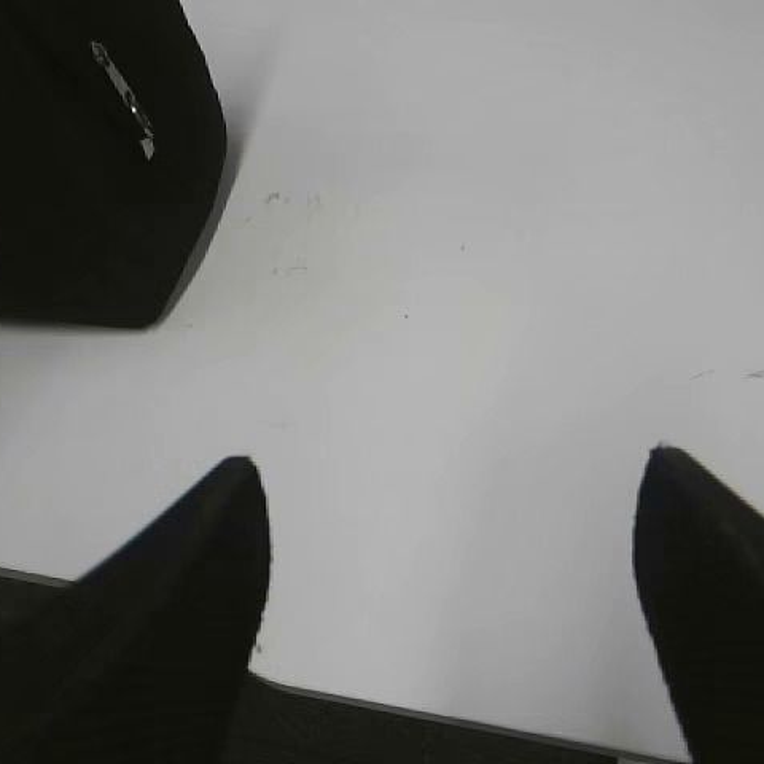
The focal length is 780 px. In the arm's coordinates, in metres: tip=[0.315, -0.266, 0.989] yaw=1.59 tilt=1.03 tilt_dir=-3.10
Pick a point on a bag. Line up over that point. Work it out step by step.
Bag: pixel (89, 131)
Going straight down, the gripper lands at: (467, 742)
Error right in the picture ≈ -0.155 m
Error up in the picture ≈ 0.223 m
Picture right, in the arm's axes = (cos(yaw), sin(yaw)) = (cos(1.59), sin(1.59)) = (-0.019, 1.000)
Picture up, in the arm's axes = (-sin(yaw), cos(yaw)) = (-1.000, -0.019)
Move = error right × picture right + error up × picture up = -0.155 × (-0.019, 1.000) + 0.223 × (-1.000, -0.019) = (-0.220, -0.159) m
Goal = tip + move = (0.315, -0.266) + (-0.220, -0.159) = (0.095, -0.425) m
Length of the move = √((-0.220)² + (-0.159)²) = 0.271 m
Lined up before moving (within 0.02 m)? 0.271 ≥ 0.02, so no
